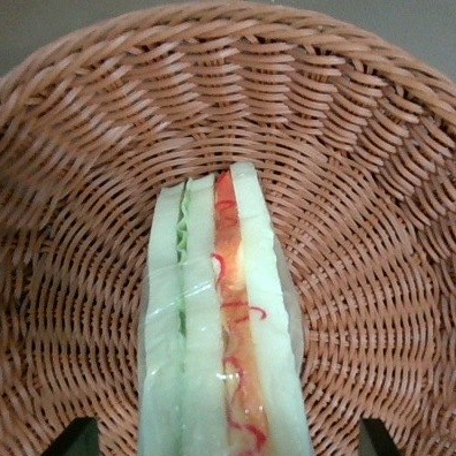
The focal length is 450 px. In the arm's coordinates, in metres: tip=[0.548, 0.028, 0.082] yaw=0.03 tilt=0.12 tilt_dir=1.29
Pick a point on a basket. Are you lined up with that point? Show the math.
Basket: at (424, 230)
Where the gripper would land: (232, 425)
Error right in the image: about 0.096 m
Error up in the image: about 0.074 m
Image right, in the arm's axes = (cos(yaw), sin(yaw)) = (cos(0.03), sin(0.03)) = (1.000, 0.030)
Image up, in the arm's axes = (-sin(yaw), cos(yaw)) = (-0.030, 1.000)
Move = error right * image right + error up * image up = 0.096 * (1.000, 0.030) + 0.074 * (-0.030, 1.000) = (0.094, 0.077) m
Goal = tip + move = (0.548, 0.028) + (0.094, 0.077) = (0.642, 0.105) m
Distance to move = sqrt(0.094^2 + 0.077^2) = 0.122 m
Lined up (within 0.02 m)? 0.122 >= 0.02, so no
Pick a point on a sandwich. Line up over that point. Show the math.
Sandwich: at (221, 344)
Where the gripper would land: (232, 425)
Error right in the image: about -0.002 m
Error up in the image: about 0.033 m
Image right, in the arm's axes = (cos(yaw), sin(yaw)) = (cos(0.03), sin(0.03)) = (1.000, 0.030)
Image up, in the arm's axes = (-sin(yaw), cos(yaw)) = (-0.030, 1.000)
Move = error right * image right + error up * image up = -0.002 * (1.000, 0.030) + 0.033 * (-0.030, 1.000) = (-0.003, 0.033) m
Goal = tip + move = (0.548, 0.028) + (-0.003, 0.033) = (0.545, 0.061) m
Distance to move = sqrt((-0.003)^2 + 0.033^2) = 0.033 m
Lined up before moving (within 0.02 m)? 0.033 >= 0.02, so no
